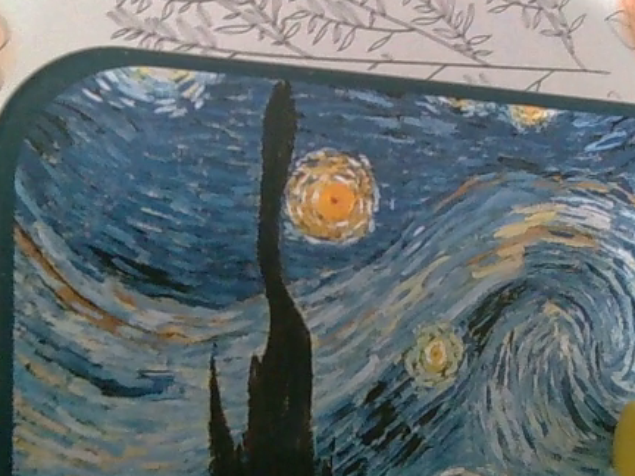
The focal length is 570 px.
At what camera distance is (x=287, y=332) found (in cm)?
7.3

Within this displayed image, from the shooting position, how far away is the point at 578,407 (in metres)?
0.091

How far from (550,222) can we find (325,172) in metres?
0.037

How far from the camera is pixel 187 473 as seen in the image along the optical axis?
70mm

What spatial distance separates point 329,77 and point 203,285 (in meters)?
0.101

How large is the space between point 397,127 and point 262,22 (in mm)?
86

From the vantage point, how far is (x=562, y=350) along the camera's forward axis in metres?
0.089

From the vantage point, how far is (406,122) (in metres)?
0.077

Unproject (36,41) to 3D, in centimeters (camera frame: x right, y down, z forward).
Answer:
(-6.5, -4.5, 12.9)

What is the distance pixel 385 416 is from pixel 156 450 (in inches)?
1.19

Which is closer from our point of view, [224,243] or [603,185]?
[224,243]

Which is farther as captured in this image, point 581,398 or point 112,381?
point 581,398

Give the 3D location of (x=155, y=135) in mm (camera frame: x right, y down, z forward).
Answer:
(-19, -12, 65)

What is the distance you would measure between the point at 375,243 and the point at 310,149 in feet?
0.050

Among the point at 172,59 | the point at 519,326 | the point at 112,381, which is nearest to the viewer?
the point at 112,381

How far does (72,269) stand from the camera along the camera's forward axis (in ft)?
0.210

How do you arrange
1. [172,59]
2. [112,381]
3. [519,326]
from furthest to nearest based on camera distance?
[172,59]
[519,326]
[112,381]

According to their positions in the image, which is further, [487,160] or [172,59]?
[172,59]

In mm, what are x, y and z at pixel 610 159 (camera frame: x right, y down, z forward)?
(47, -13, 90)

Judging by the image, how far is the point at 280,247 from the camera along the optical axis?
0.072m

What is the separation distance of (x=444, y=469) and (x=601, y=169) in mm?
52

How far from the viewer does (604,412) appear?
0.307 ft

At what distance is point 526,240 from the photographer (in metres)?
0.085
